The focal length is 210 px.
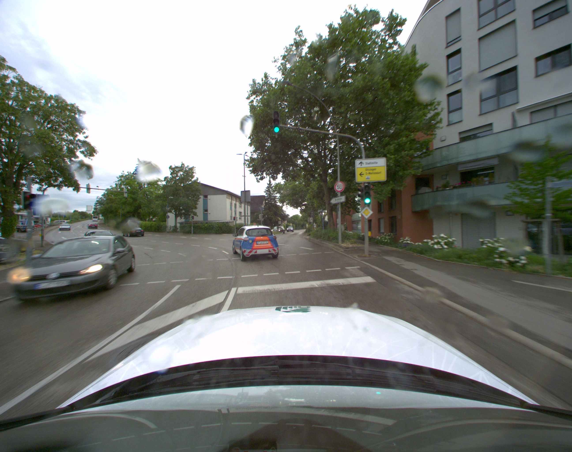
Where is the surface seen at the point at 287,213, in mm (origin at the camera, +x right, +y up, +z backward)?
(-802, 3398, -66177)

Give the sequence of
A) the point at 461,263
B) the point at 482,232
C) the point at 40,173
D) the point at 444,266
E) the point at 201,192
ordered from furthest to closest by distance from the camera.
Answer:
the point at 201,192 > the point at 40,173 > the point at 482,232 > the point at 461,263 > the point at 444,266

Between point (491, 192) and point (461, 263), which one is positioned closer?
point (461, 263)

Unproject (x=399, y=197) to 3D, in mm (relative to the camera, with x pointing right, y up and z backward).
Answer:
(8839, 2147, -17231)

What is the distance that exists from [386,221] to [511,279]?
1567 cm

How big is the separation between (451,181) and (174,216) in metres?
45.6

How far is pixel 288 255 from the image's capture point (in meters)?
10.1

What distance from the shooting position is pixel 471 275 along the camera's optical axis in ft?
18.1

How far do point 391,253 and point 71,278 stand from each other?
1100 cm

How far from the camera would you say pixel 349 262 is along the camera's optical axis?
788cm

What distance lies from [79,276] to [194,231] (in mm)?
33023

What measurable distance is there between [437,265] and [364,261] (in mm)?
2274

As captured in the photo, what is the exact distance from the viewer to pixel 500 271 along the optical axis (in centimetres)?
623

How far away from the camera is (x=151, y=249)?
51.3 ft

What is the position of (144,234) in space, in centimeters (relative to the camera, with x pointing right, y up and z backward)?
(-2177, -149, -3207)

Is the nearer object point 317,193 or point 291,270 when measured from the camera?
point 291,270

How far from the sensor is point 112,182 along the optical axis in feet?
194

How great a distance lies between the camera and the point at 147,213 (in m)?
58.3

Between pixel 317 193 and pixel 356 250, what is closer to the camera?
pixel 356 250

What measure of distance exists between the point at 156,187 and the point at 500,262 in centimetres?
7048

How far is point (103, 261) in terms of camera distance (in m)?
5.92

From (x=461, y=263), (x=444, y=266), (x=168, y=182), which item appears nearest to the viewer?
(x=444, y=266)

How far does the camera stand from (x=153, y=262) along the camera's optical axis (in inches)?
396
